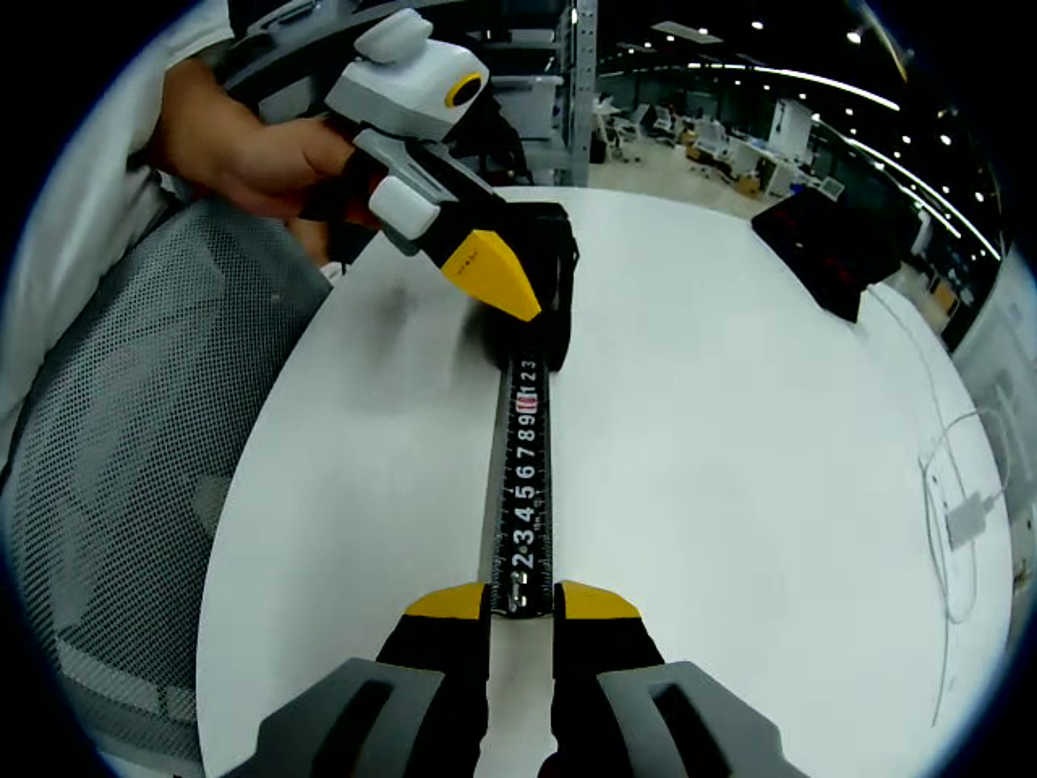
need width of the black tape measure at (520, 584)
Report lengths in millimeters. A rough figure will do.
Approximately 19mm.
